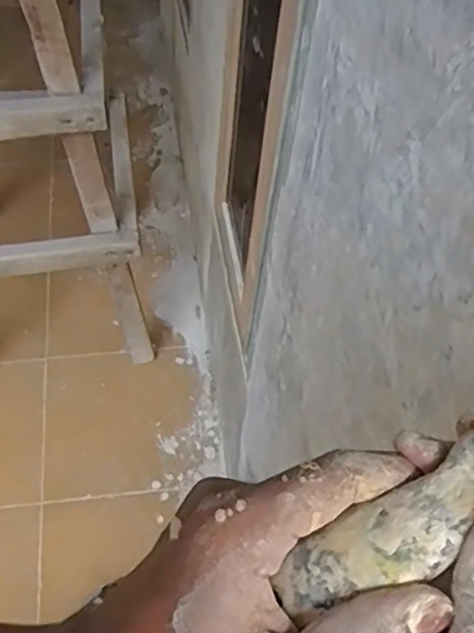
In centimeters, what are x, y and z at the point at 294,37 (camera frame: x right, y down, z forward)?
(5.9, -29.2, 64.7)

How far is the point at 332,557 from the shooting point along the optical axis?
19.7 cm

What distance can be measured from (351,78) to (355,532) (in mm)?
403

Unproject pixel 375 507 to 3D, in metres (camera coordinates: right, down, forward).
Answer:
(0.042, 0.059, 0.199)

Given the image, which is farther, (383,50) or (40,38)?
(40,38)

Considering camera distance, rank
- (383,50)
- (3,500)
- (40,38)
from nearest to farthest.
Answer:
(383,50) → (40,38) → (3,500)

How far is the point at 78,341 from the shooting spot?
1724 millimetres

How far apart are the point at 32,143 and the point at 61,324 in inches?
23.21

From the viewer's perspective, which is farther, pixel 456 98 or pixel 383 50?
pixel 383 50

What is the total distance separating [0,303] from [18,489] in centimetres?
42.4

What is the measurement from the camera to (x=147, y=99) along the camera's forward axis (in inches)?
86.12

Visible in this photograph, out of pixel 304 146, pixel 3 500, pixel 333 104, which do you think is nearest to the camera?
pixel 333 104

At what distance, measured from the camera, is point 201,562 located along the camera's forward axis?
7.14 inches

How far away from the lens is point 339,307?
597mm

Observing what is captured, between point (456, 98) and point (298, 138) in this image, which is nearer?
point (456, 98)

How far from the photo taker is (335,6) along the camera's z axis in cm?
52.7

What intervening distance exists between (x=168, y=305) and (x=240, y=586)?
162.3cm

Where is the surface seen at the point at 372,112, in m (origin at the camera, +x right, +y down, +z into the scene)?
(0.100, -0.153, 0.468)

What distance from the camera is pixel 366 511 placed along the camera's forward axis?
0.20 m

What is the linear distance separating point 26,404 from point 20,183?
843mm

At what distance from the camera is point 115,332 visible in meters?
1.74

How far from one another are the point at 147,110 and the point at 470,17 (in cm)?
196.6

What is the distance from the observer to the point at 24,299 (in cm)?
141.8
